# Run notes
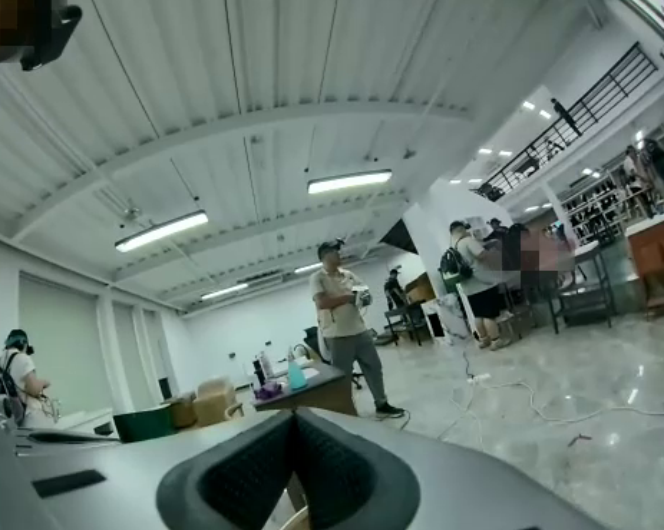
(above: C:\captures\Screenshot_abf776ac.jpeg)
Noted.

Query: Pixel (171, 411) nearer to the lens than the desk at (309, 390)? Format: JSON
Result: {"estimate": false}
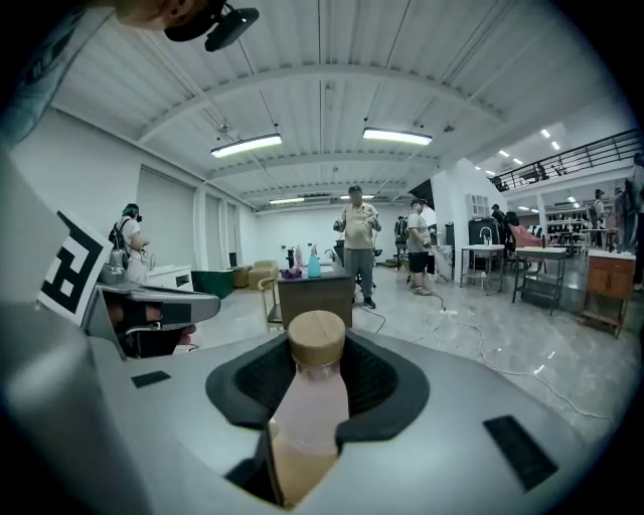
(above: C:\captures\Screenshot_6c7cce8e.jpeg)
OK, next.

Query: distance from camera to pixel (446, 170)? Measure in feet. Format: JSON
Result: {"estimate_ft": 8.5}
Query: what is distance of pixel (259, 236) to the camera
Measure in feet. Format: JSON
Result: {"estimate_ft": 16.3}
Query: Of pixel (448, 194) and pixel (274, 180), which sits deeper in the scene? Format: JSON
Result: {"estimate": "pixel (274, 180)"}
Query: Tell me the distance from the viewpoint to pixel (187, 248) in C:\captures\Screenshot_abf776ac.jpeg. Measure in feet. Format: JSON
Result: {"estimate_ft": 9.5}
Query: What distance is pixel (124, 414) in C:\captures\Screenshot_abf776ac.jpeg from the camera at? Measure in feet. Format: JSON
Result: {"estimate_ft": 4.7}
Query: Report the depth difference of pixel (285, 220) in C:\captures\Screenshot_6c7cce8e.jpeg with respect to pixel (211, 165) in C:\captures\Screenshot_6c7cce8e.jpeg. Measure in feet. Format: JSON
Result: {"estimate_ft": 7.7}
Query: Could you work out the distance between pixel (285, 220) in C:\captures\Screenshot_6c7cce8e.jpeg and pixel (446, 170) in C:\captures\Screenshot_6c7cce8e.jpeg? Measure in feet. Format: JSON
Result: {"estimate_ft": 15.5}
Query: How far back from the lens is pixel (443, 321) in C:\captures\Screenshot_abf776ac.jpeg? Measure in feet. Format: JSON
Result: {"estimate_ft": 10.9}
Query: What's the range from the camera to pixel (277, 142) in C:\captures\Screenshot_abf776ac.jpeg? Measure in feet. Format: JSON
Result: {"estimate_ft": 6.9}
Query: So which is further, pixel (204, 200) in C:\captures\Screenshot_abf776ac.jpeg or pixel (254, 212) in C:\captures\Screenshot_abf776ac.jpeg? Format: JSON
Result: {"estimate": "pixel (254, 212) in C:\\captures\\Screenshot_abf776ac.jpeg"}
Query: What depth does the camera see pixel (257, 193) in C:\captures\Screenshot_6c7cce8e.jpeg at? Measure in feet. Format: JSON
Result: {"estimate_ft": 14.4}
